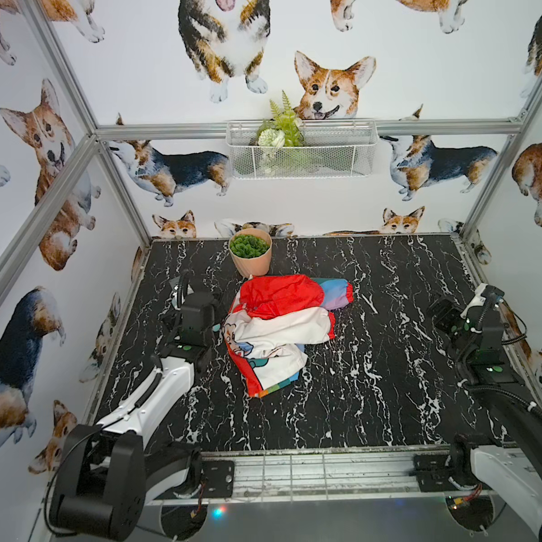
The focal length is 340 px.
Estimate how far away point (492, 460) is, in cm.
60.5
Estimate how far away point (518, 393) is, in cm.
54.2
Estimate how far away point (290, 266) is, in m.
1.163
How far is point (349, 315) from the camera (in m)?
1.034
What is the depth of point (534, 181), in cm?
94.5
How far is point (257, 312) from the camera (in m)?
0.972
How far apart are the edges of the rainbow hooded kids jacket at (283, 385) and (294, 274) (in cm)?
33.5
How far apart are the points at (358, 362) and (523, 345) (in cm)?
51.0
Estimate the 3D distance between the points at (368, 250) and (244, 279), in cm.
45.1
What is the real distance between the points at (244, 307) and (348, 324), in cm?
31.7
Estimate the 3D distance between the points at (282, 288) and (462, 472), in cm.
61.6
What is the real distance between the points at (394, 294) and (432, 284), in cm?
14.1
